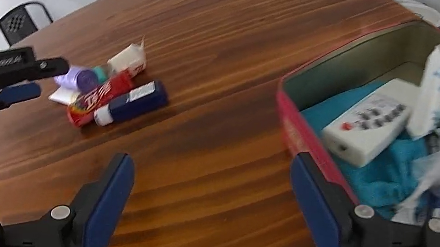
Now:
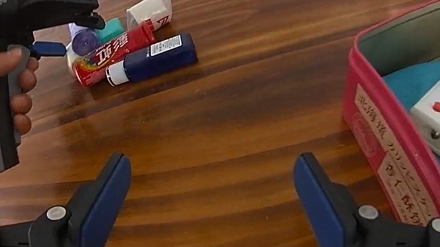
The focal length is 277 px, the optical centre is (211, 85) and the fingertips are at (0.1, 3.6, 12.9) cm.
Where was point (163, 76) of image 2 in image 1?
[141, 116]
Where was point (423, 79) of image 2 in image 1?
[344, 104]
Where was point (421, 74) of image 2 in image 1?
[345, 99]
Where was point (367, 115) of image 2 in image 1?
[293, 138]
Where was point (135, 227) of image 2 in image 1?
[125, 235]
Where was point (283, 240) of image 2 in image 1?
[241, 234]
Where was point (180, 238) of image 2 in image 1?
[161, 239]
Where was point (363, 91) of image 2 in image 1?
[288, 121]
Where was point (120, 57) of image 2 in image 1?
[105, 102]
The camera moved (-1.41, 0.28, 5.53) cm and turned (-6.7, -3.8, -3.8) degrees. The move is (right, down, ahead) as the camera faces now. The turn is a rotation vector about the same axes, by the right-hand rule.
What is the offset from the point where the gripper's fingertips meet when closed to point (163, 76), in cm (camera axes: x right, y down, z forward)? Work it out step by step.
Match in image 1: (141, 116)
Lens distortion: small
With the camera's turn undone = (141, 116) rotated by (6.7, 3.8, 3.8) degrees = (160, 79)
Shift in x = 160 - 163 = -3 px, too small to triangulate
Depth ~ 25.3 cm
Right of the camera = (x - centre x) * depth / focal length = (163 - 211) * 25.3 / 277 = -4.4 cm
Down from the camera = (y - centre y) * depth / focal length = (76 - 85) * 25.3 / 277 = -0.8 cm
From the fingertips = (right, down, depth) - fingertips = (-4.4, -0.8, 25.3) - (0.1, 3.6, 12.9) = (-4.5, -4.4, 12.4) cm
Is that point where the fingertips would close? no
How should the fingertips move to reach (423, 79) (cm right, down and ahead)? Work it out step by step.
Match in image 1: (344, 104)
Lens distortion: too large to triangulate
Depth ~ 13.9 cm
Right of the camera ~ 13.5 cm
Down from the camera ~ -0.4 cm
From the fingertips = (right, down, depth) - fingertips = (13.5, -0.4, 13.9) - (0.1, 3.6, 12.9) = (13.4, -4.0, 1.0) cm
Is that point where the fingertips would close? no
